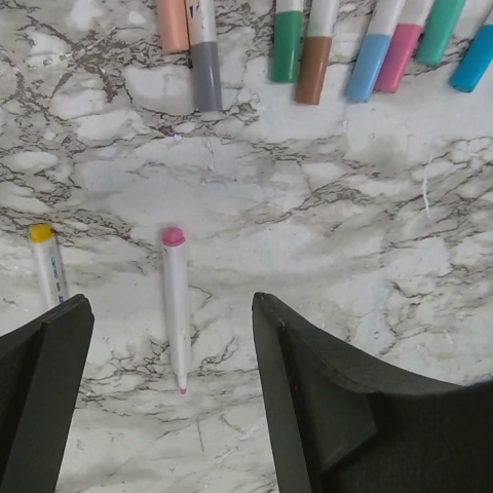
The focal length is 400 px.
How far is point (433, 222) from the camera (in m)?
0.243
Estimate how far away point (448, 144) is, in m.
0.225
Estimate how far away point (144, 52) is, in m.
0.189
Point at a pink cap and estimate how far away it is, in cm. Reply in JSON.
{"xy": [407, 33], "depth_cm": 19.2}
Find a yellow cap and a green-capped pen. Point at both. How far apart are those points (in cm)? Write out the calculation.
Yellow cap: at (39, 231), depth ≈ 20.6 cm
Green-capped pen: at (431, 45), depth ≈ 19.7 cm
Difference in the image plane ≈ 21.7 cm
Depth difference = 20.6 − 19.7 = 0.9 cm
Distance = √(difference in the image plane² + depth difference²) = √(21.7² + 0.9²) = 21.7 cm
